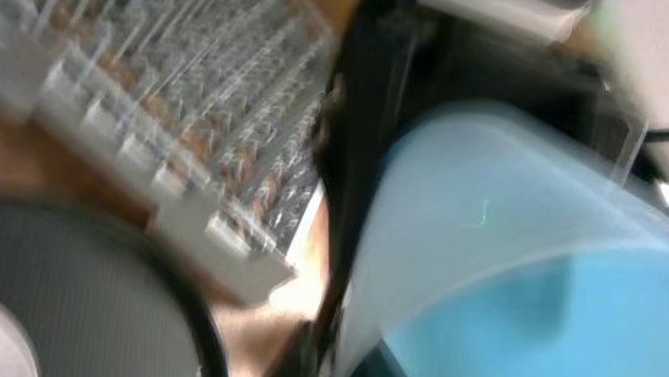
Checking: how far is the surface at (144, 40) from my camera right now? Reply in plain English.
Close to 20.0in.
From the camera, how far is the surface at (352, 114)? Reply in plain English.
4.7in, roughly.
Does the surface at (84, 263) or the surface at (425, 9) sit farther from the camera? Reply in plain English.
The surface at (84, 263) is more distant.
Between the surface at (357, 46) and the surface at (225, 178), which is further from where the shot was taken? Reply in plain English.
the surface at (225, 178)
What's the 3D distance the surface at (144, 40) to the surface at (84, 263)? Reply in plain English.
My estimate is 11.7in.
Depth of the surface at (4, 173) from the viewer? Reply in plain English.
It's 13.6in away.
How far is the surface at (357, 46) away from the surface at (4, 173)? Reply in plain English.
Straight line: 14.6in.
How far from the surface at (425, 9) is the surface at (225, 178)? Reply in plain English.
16.5in
